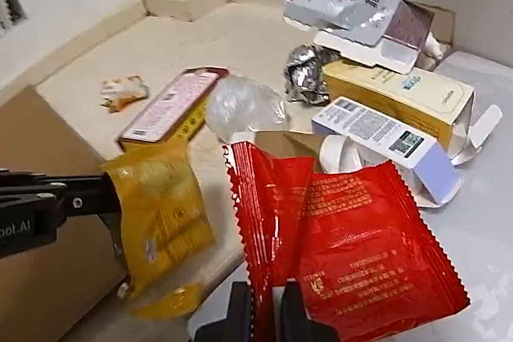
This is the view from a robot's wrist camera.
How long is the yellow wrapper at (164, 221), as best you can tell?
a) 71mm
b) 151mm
a
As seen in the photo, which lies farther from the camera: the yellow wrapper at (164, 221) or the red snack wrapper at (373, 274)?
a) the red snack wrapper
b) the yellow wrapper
b
